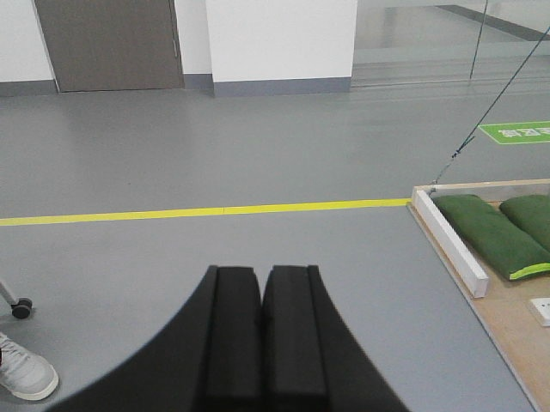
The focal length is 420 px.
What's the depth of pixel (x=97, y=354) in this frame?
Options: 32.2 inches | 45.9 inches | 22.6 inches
45.9 inches
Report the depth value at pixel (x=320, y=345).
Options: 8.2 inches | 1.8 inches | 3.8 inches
3.8 inches
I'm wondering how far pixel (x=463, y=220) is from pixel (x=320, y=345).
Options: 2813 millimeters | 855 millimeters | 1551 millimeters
1551 millimeters
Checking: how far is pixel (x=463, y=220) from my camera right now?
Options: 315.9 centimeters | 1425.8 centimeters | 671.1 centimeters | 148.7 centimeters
148.7 centimeters
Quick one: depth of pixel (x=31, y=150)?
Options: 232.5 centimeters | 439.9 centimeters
232.5 centimeters
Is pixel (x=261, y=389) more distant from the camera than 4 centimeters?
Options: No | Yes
Yes
